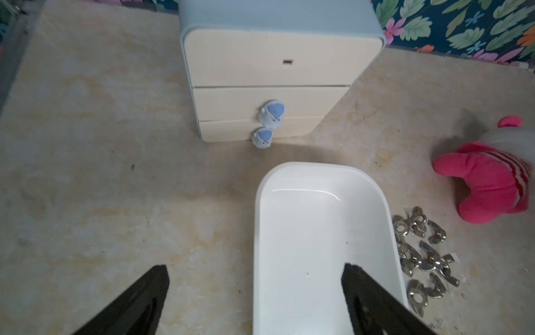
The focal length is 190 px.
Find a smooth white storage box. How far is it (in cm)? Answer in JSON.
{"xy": [290, 51], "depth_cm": 15.4}
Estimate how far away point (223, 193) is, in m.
0.255
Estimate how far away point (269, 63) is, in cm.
16.2
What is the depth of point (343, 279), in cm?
9.8
